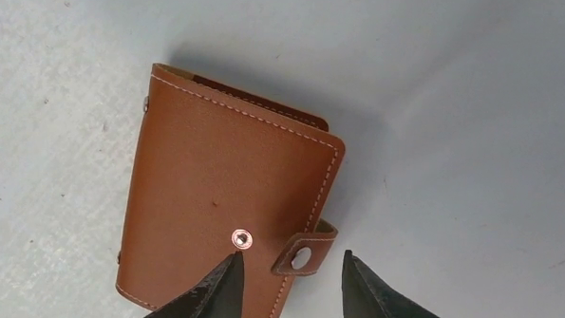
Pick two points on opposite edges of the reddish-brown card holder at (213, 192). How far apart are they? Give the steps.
True span ≈ 8.6 cm
Edge pixels: (131, 179), (329, 248)
Apparent span = √((329 − 131)² + (248 − 179)²) = 210 px
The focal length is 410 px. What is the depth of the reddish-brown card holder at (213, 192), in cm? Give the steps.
Distance = focal length × true span / apparent span = 410 × 8.6 / 210 = 16.8 cm
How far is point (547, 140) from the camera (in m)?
0.164
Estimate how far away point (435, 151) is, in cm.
16.9
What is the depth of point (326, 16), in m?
0.151
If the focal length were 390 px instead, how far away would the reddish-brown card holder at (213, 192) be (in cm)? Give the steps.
Distance = focal length × true span / apparent span = 390 × 8.6 / 210 = 16.0 cm
